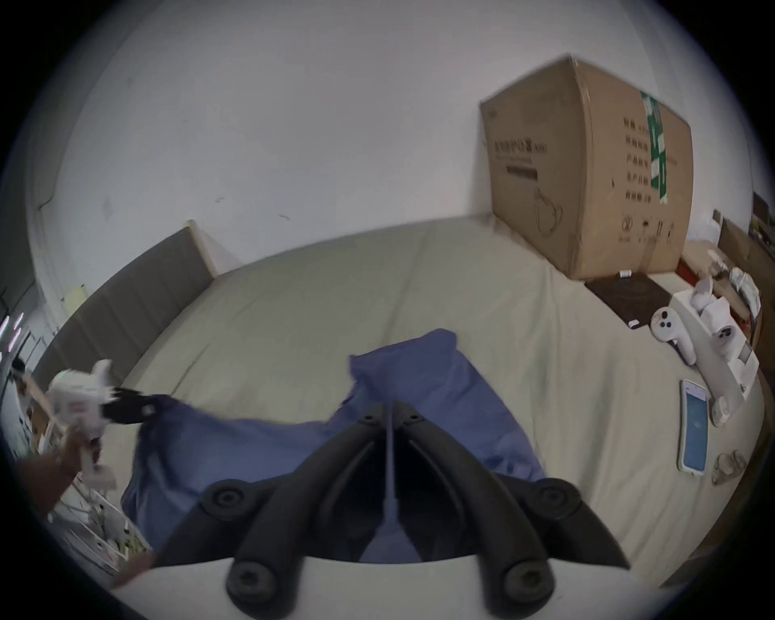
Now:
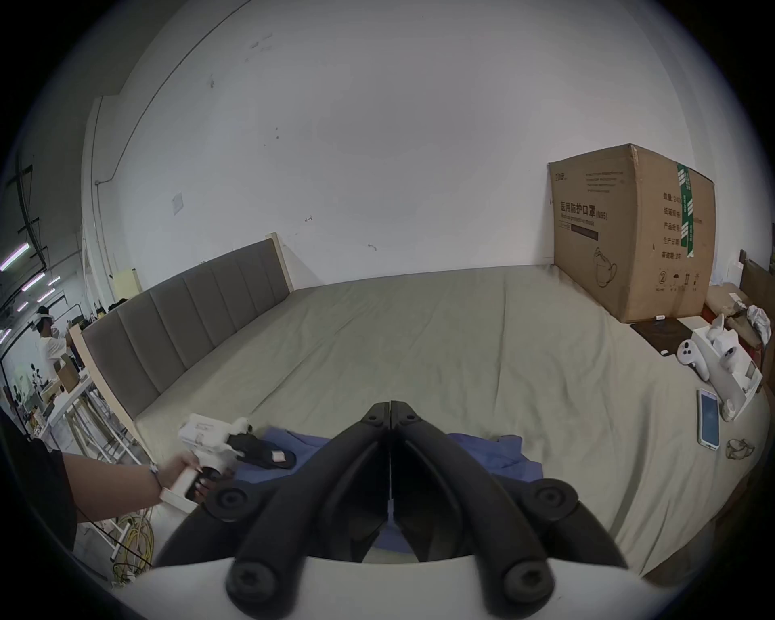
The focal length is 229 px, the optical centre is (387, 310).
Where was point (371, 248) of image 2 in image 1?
[283, 218]
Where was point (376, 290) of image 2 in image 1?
[286, 264]
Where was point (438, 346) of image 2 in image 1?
[317, 330]
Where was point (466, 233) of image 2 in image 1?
[384, 187]
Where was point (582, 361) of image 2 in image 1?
[507, 342]
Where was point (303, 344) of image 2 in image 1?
[202, 340]
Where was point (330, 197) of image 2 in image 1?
[236, 171]
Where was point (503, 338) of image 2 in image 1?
[399, 311]
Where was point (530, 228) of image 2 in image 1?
[460, 175]
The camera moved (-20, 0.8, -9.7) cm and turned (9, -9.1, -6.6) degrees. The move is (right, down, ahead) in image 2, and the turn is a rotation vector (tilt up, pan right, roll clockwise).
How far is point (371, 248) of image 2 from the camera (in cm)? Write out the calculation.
Match in image 1: (283, 218)
Lens distortion: too large to triangulate
Depth ≈ 116.8 cm
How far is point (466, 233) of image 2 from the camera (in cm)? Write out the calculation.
Match in image 1: (384, 187)
Lens distortion: too large to triangulate
Depth ≈ 101.9 cm
